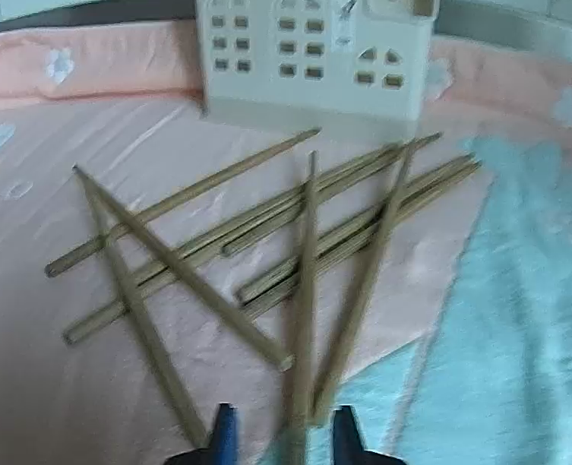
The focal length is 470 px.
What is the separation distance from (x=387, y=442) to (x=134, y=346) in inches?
4.57

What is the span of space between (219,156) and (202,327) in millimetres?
173

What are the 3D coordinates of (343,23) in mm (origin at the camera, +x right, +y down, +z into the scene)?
(43, -157, 324)

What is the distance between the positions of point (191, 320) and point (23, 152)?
0.958 ft

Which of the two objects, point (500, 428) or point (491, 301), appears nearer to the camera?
point (500, 428)

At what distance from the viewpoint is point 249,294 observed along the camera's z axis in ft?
0.722

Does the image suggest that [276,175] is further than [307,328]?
Yes

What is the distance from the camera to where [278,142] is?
36.8cm

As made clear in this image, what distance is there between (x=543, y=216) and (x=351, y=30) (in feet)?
0.628

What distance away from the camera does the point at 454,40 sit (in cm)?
40.6

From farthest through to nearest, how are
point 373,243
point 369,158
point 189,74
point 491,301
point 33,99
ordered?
point 33,99 > point 189,74 > point 369,158 > point 373,243 > point 491,301

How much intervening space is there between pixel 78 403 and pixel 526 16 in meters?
0.485

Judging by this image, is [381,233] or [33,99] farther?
[33,99]

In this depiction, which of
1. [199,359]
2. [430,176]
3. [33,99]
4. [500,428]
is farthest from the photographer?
[33,99]

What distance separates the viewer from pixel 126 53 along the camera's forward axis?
466 mm

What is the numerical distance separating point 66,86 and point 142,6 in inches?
5.24

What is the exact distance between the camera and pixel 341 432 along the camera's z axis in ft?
0.337

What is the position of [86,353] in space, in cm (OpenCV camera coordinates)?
(-9.0, 5.3, 19.3)

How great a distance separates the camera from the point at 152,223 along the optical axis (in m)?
0.276

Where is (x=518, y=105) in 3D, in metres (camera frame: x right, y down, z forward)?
(0.230, -0.134, 0.416)

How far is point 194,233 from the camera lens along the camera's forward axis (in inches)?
10.46

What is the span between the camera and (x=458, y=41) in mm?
405

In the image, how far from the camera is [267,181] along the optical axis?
315 mm
